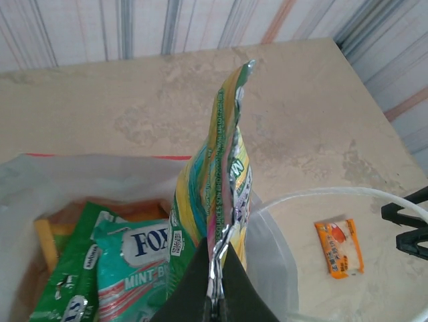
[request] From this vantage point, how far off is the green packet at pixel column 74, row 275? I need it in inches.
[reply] approximately 9 in
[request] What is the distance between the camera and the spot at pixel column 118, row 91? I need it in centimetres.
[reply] approximately 49 cm
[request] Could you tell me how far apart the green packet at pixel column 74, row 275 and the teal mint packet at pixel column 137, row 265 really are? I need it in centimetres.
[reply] approximately 5 cm
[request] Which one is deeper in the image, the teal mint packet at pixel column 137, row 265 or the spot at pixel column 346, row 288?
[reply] the spot at pixel column 346, row 288
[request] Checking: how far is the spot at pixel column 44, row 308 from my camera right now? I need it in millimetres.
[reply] approximately 208 mm
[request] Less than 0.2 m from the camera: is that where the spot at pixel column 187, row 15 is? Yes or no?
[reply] no
